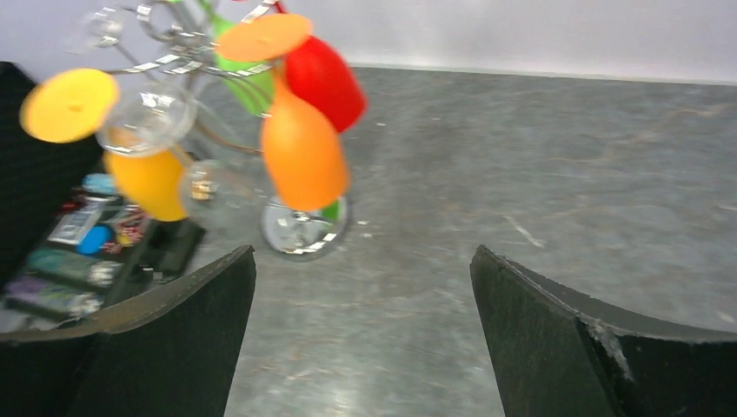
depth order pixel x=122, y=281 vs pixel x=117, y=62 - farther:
pixel x=117, y=62
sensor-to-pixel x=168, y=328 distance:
3 in
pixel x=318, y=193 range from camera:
15 in
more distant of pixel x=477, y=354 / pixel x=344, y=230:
pixel x=344, y=230
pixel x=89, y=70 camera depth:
13 in
